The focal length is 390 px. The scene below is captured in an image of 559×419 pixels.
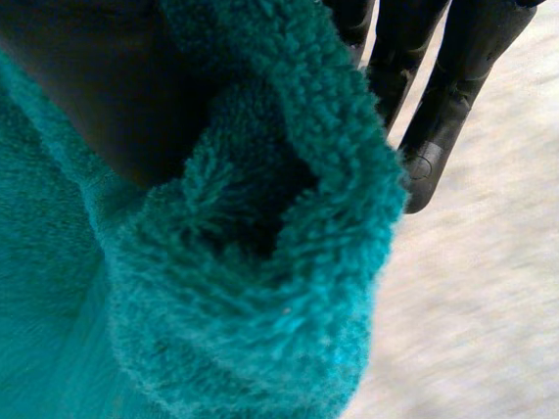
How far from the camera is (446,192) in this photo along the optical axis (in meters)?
0.51

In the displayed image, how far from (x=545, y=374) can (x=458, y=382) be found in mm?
97

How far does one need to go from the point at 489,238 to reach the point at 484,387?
7.07 inches

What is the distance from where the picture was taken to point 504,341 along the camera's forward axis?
1.502ft

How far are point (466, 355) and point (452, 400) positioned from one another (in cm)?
5.6

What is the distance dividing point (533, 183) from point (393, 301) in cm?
23.5

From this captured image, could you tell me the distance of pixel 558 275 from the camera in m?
0.46

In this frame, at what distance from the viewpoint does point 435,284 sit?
0.49m

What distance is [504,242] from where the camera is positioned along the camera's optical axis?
0.48 meters

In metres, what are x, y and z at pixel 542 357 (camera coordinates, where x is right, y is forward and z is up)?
(0.309, 0.444, -0.174)

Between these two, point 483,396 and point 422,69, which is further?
point 422,69

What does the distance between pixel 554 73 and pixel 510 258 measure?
0.26 metres

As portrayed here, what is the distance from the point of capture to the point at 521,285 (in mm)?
465

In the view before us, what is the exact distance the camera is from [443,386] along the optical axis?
1.528ft

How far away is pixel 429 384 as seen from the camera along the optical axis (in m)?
0.47

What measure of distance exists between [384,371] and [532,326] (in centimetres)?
18.5

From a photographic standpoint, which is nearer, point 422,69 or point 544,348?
point 544,348

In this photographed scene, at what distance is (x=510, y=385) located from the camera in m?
0.45

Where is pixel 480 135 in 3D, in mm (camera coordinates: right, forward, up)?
(272, 511, 100)

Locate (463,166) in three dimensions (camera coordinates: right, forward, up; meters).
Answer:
(0.247, 0.510, 0.057)
